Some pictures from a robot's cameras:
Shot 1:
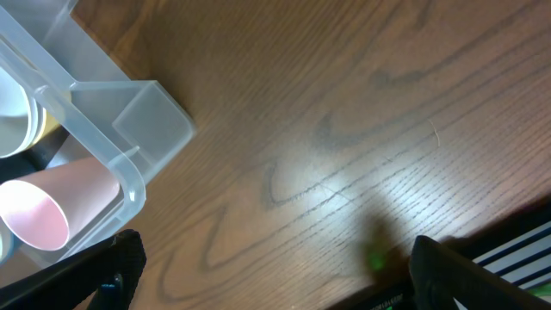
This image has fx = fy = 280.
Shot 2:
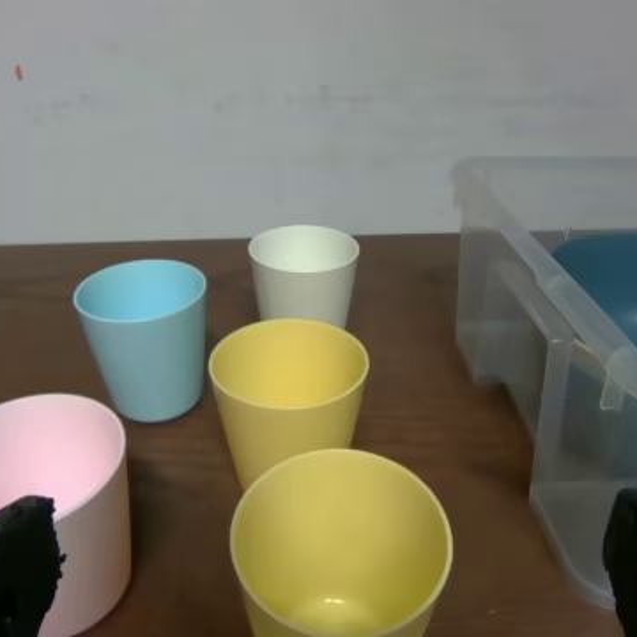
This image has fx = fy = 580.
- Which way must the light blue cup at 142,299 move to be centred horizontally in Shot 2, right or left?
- right
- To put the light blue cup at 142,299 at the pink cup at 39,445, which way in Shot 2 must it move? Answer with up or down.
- down
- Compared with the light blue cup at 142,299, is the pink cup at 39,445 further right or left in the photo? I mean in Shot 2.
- left
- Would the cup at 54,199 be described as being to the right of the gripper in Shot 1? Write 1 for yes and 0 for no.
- 0
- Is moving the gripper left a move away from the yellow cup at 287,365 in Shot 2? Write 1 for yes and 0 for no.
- 0
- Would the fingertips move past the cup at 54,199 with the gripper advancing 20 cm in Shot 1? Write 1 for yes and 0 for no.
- 1
